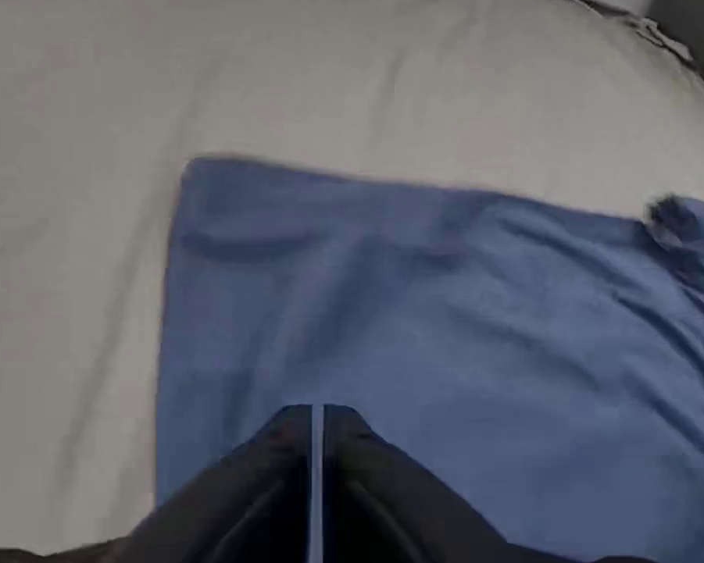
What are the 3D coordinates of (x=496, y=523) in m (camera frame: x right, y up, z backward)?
(0.079, -0.133, -0.215)

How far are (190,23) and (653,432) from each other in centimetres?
66.0

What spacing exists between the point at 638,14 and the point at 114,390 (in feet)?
5.159

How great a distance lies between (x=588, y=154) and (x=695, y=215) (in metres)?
0.140

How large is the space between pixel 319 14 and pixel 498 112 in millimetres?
300

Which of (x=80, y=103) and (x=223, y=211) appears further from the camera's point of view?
(x=80, y=103)

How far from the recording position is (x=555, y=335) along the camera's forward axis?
0.964 ft

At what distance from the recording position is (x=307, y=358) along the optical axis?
0.258m

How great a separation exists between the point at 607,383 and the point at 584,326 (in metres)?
0.047

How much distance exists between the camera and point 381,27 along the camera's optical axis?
1.809ft

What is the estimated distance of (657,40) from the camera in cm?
87.3

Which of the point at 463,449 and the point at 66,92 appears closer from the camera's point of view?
the point at 463,449

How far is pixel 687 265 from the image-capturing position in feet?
1.132

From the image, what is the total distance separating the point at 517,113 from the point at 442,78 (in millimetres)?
99

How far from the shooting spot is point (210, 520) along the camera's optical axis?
0.068 meters

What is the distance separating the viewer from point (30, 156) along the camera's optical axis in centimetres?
31.3

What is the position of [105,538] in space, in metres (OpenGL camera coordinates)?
(-0.119, -0.134, -0.178)

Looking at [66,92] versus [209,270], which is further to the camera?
[66,92]

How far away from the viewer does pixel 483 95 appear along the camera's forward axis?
1.562ft

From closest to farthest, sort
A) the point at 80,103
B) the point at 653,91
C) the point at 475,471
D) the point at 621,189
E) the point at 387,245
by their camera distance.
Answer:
the point at 475,471 → the point at 387,245 → the point at 80,103 → the point at 621,189 → the point at 653,91

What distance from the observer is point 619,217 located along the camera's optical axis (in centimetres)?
38.3

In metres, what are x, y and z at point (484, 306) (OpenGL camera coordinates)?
(0.091, -0.019, -0.300)

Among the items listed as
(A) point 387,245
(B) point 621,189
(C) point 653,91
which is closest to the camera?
(A) point 387,245
